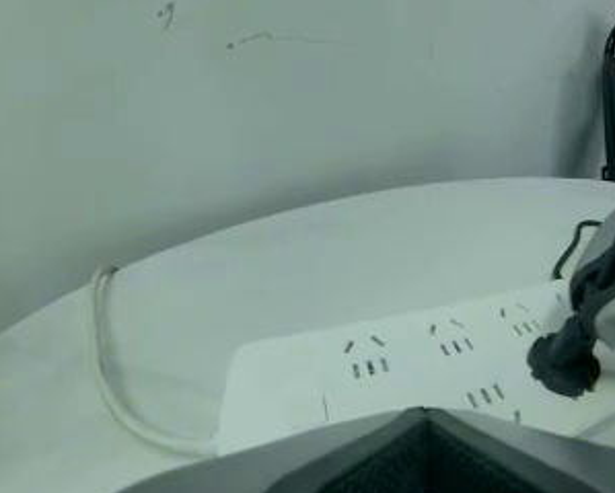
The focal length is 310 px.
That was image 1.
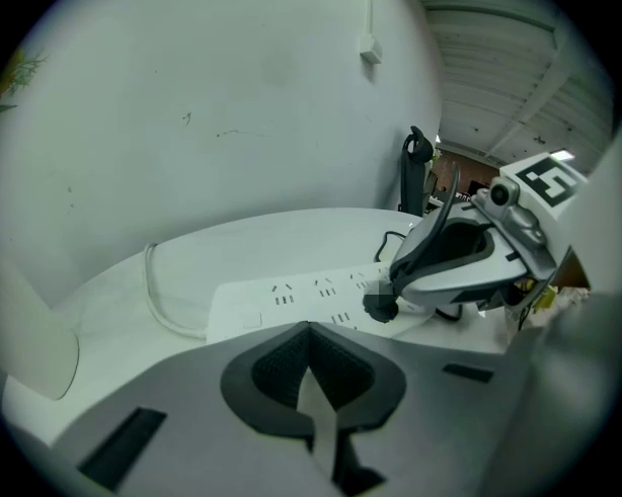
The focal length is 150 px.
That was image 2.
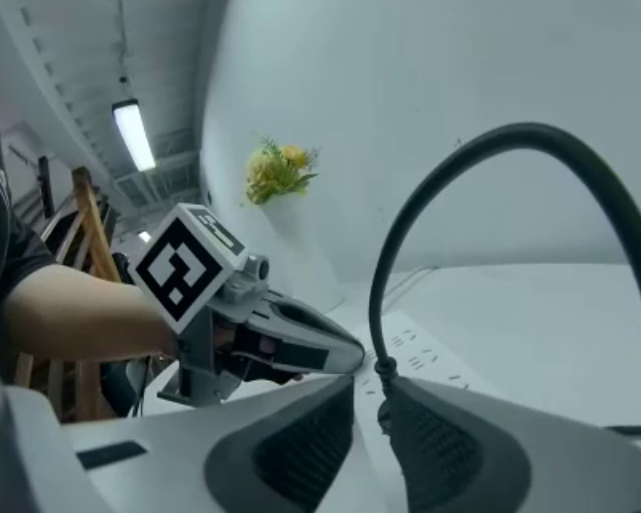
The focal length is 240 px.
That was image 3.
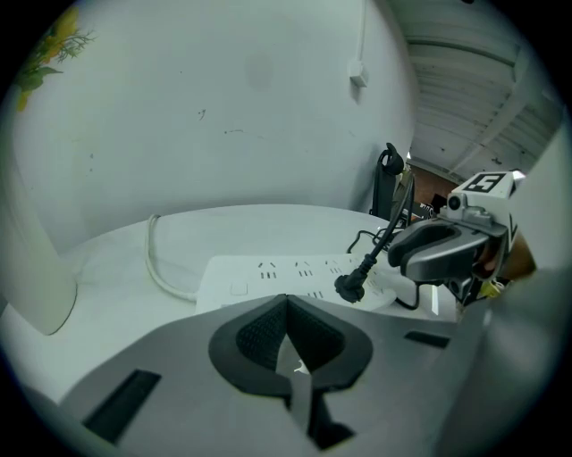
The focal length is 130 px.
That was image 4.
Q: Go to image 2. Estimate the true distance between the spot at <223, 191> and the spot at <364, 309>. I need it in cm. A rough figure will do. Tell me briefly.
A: My estimate is 33 cm.
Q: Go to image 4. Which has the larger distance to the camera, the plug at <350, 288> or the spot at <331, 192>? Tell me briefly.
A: The spot at <331, 192> is the farther one.
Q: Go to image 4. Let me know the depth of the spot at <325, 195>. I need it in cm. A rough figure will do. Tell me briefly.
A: I'd say 60 cm.
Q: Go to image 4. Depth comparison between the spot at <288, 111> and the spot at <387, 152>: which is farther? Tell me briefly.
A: The farther one is the spot at <387, 152>.
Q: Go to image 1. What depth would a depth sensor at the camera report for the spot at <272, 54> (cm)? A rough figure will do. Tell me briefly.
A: Maybe 31 cm.
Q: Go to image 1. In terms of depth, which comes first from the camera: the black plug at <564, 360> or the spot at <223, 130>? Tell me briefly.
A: Closer: the black plug at <564, 360>
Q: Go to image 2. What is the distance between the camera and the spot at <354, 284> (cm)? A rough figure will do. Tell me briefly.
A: Roughly 16 cm from the viewpoint.
